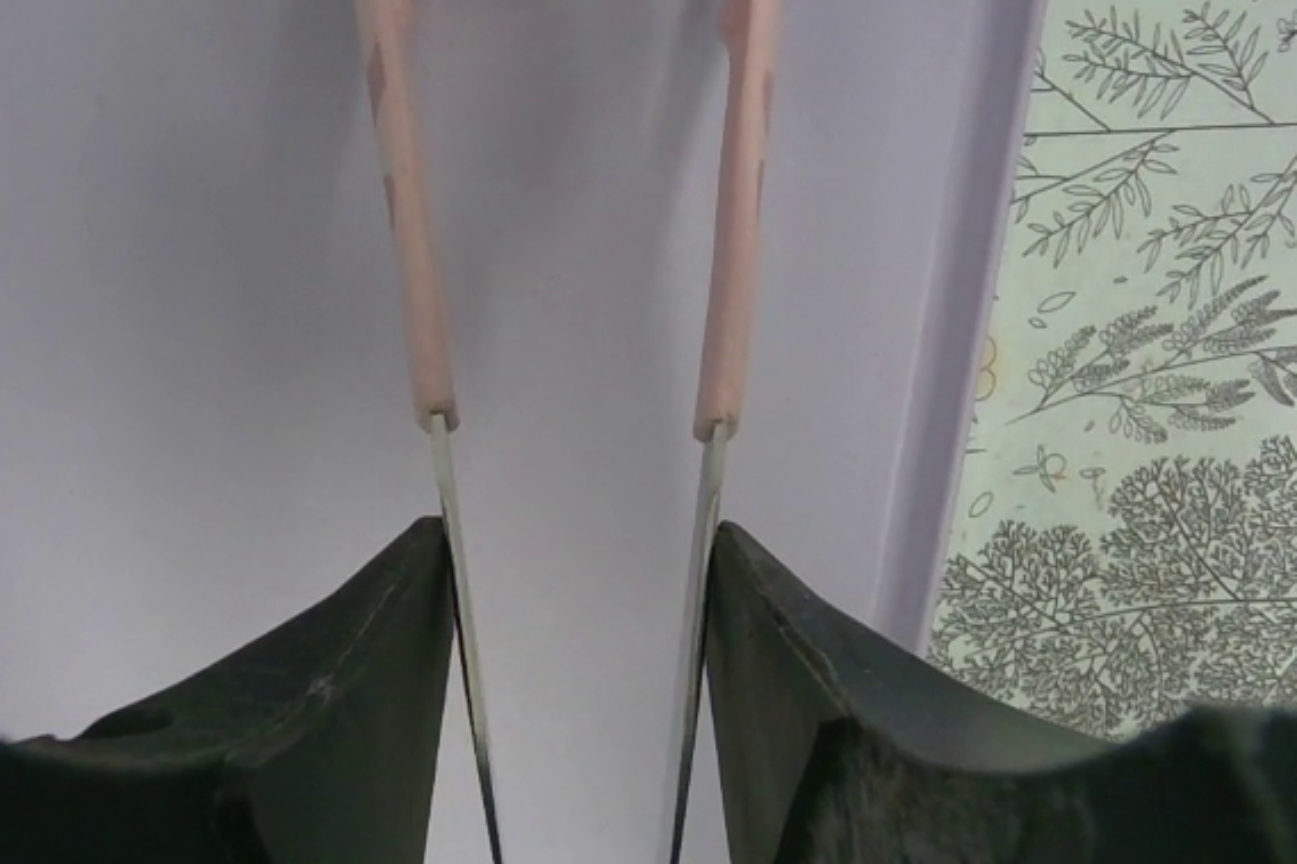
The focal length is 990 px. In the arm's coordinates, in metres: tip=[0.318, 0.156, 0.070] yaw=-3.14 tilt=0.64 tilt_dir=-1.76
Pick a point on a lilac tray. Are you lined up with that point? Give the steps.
Lilac tray: pixel (142, 445)
Spot straight below the gripper: (540, 435)
Gap right in the picture ≈ -0.081 m
Gap up in the picture ≈ 0.002 m
Picture right, in the arm's axes = (cos(yaw), sin(yaw)) = (cos(-3.14), sin(-3.14)) = (-1.000, -0.002)
Picture up, in the arm's axes = (-sin(yaw), cos(yaw)) = (0.002, -1.000)
Move = gap right × picture right + gap up × picture up = -0.081 × (-1.000, -0.002) + 0.002 × (0.002, -1.000) = (0.081, -0.002) m
Goal = tip + move = (0.318, 0.156) + (0.081, -0.002) = (0.399, 0.154) m
Length of the move = √(0.081² + (-0.002)²) = 0.081 m
Lined up (within 0.02 m)? 0.081 ≥ 0.02, so no
